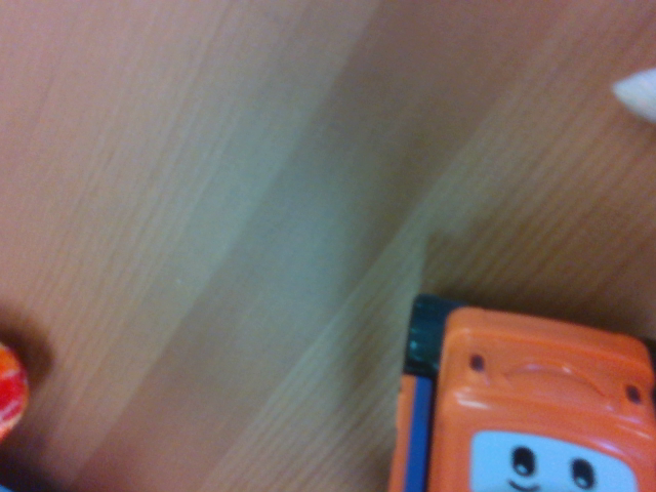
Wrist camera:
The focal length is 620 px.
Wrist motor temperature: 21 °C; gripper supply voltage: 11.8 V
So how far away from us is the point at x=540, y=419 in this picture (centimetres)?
about 10.8 cm
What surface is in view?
It is a smooth surface with a wood-grain look.
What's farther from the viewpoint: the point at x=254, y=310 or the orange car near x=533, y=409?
the point at x=254, y=310
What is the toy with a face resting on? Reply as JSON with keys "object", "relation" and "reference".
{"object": "toy with a face", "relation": "on", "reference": "wooden surface"}
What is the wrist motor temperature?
The wrist motor temperature is 21 °C.
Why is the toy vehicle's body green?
The toy vehicle's body is not green; it is mostly orange.
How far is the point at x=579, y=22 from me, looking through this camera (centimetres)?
about 13.0 cm
